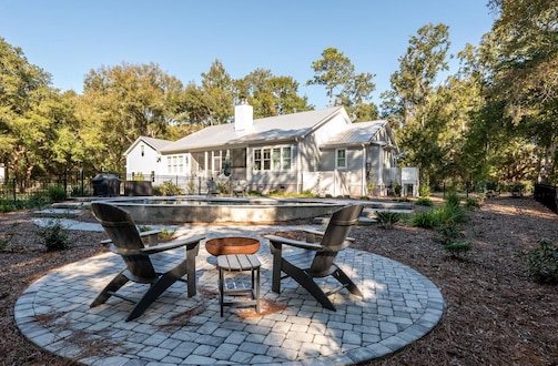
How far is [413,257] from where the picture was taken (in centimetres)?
579

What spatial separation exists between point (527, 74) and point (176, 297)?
432 inches

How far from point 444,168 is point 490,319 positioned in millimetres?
29948

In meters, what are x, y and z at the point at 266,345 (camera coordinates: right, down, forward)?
(-0.11, 1.36, 2.58)

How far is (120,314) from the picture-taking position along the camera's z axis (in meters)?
3.07

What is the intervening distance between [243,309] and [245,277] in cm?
118

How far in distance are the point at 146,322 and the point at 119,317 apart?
0.34 metres

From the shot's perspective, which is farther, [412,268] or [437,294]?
[412,268]

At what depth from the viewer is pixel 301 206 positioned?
9996mm

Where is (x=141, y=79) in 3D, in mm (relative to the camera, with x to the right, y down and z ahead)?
(-16320, -12238, 35571)

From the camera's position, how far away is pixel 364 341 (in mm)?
2733

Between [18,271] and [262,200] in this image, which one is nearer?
[18,271]

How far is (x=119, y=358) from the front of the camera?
2.25m

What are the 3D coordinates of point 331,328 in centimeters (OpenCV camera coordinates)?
(48, 137, 295)

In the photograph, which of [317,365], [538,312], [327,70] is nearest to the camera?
[317,365]

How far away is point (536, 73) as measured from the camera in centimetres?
909

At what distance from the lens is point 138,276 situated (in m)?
3.09

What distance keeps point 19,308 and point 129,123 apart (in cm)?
3828

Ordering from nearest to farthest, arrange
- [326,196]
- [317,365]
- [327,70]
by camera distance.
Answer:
1. [317,365]
2. [326,196]
3. [327,70]

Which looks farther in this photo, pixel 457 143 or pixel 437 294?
pixel 457 143

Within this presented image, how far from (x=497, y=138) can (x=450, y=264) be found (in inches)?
786

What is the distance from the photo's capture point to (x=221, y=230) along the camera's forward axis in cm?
832

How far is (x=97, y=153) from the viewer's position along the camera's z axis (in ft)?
93.2
